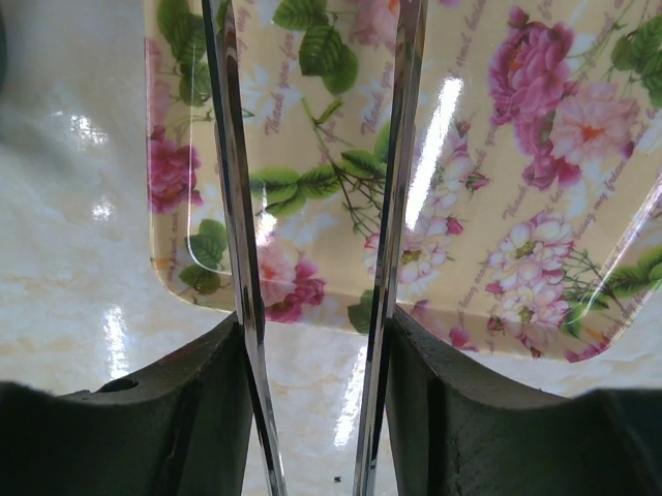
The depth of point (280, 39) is 13.6 cm.
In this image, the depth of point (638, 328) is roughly 20.6 cm.
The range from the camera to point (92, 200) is 16.9 cm.
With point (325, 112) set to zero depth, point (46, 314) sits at 5.2 cm.
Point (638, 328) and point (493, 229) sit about 10.7 cm from each other.
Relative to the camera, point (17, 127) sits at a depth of 15.4 cm.
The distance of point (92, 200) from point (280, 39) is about 10.3 cm.
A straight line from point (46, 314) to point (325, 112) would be 17.1 cm long.
